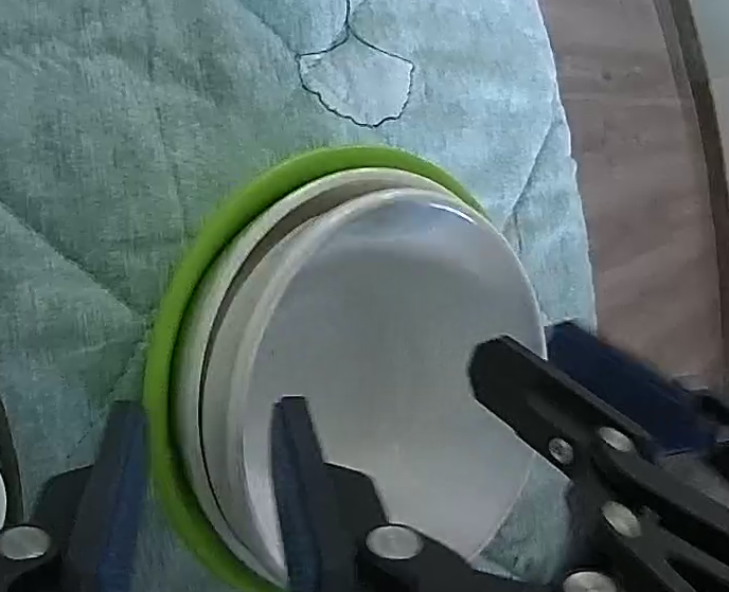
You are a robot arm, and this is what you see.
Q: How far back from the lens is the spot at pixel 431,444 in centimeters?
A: Depth: 18.4 centimeters.
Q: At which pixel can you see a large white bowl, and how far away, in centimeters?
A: 376,360, 18.0 centimeters
